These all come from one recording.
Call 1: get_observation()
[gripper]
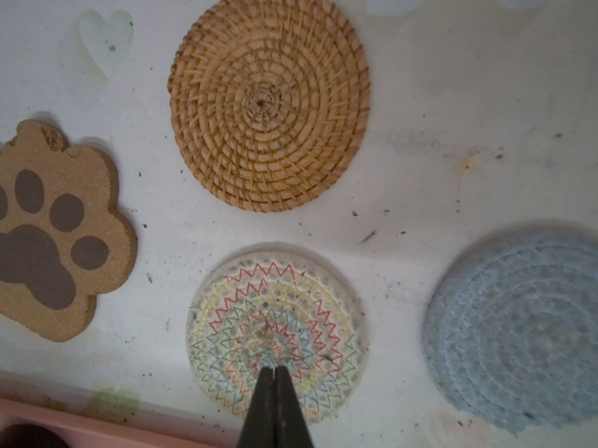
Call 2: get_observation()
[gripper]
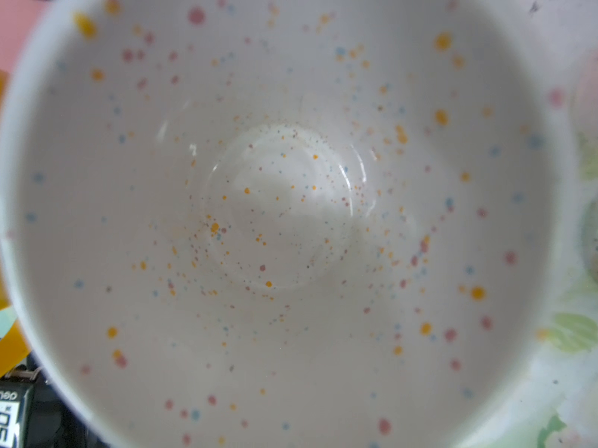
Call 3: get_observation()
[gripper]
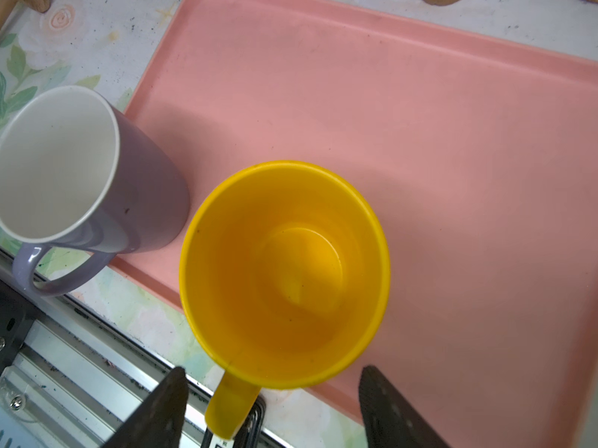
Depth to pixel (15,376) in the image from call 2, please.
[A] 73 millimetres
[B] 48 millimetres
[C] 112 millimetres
[C]

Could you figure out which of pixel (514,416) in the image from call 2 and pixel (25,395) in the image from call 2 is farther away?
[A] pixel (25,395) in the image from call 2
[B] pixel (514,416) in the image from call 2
[B]

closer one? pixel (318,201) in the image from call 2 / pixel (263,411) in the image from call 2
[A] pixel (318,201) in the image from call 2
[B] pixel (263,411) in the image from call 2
[B]

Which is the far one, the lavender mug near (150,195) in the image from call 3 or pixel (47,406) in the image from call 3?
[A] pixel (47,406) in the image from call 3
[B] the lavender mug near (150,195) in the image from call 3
[A]

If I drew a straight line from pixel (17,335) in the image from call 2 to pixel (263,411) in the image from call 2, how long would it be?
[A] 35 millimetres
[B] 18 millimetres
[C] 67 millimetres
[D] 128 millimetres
[D]

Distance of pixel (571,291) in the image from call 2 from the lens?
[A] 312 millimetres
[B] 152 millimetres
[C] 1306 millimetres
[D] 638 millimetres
[B]

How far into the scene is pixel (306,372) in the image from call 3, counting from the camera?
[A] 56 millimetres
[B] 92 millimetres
[B]

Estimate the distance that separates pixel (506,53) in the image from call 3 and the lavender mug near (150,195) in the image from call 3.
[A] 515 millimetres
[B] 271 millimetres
[B]

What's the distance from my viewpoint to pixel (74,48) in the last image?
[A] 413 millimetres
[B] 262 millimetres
[B]

